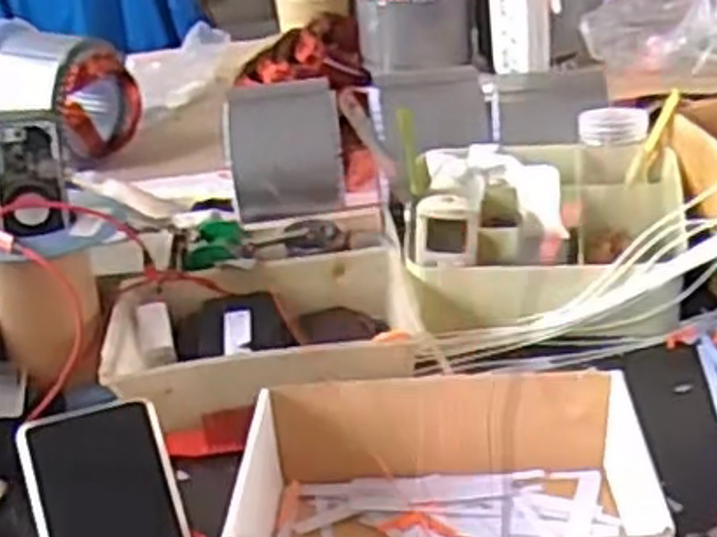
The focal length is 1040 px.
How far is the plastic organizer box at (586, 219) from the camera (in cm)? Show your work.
Edge pixels: (410, 279), (682, 279)
Actual size ≈ 23.5 cm
Size in pixels = 682 - 410 = 272 px
Distance = focal length * actual size / size in pixels = 1040 * 23.5 / 272 = 89.9 cm
